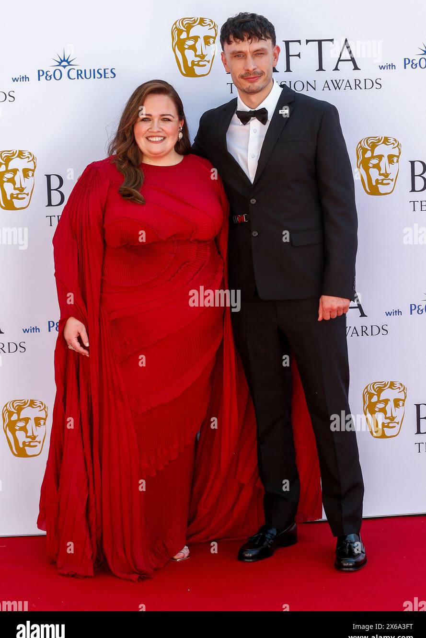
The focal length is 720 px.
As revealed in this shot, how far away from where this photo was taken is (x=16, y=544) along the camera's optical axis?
2854mm

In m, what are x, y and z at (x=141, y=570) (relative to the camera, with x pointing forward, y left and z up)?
(2.48, 0.25, -0.87)

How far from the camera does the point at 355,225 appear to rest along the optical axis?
2.44 m

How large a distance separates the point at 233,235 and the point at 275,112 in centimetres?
45

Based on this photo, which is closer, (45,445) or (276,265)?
(276,265)

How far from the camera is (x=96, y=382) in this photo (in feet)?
8.23

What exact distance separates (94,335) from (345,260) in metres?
0.89

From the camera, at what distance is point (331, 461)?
2.51m

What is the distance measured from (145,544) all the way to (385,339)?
126 centimetres

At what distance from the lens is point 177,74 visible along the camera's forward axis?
283 cm

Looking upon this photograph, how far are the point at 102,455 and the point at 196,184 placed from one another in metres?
1.01

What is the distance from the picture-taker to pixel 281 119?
246cm

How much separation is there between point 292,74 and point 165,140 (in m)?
0.69

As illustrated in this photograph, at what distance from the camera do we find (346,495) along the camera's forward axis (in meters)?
2.51

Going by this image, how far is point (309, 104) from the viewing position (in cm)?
247

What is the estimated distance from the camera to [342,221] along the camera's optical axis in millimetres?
2406

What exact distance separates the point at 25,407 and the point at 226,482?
0.87m

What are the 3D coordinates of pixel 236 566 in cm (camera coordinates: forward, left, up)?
(255, -8, -88)

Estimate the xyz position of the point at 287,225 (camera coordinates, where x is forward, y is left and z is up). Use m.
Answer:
(2.44, -0.25, 0.32)
